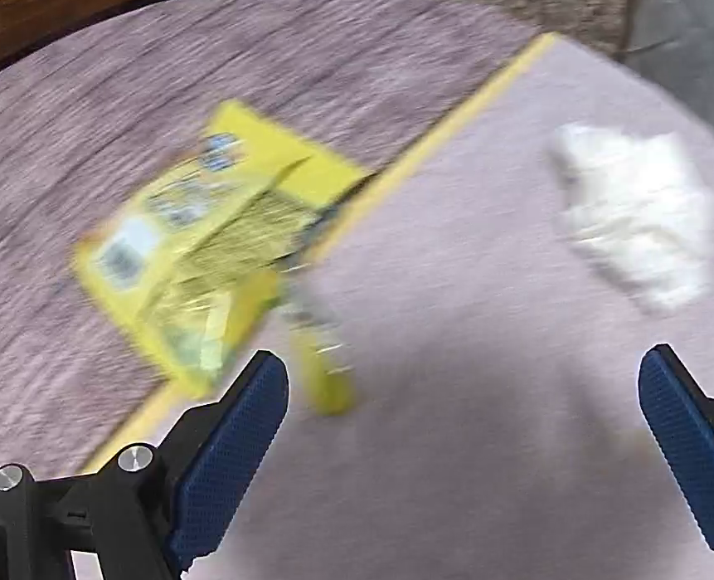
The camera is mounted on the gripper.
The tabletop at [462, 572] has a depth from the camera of 14.0 centimetres.
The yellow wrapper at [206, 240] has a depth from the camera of 21.0 centimetres.
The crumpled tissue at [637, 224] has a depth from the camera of 17.0 centimetres.
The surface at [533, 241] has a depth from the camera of 20.5 centimetres.
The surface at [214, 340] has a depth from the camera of 18.7 centimetres.
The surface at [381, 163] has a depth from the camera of 24.2 centimetres.
